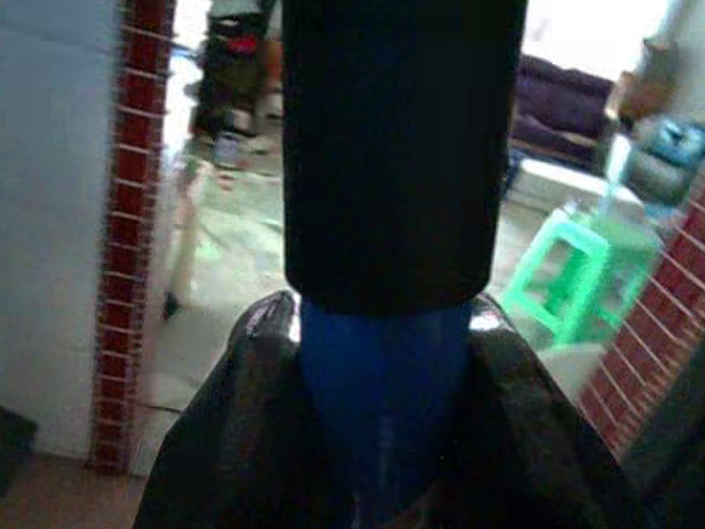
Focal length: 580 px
(1) What distance is the spot at <19, 312> from the camera at, in inches? Format: JSON
Solution: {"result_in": 36.0}
(2) Tell which is farther away: the spot at <262, 384> or the spot at <20, 314>. Format: JSON
Solution: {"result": "spot at <20, 314>"}
(3) In terms of distance to the camera, which is greater: the spot at <133, 419> or the spot at <144, 226>? Format: JSON
Solution: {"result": "spot at <133, 419>"}
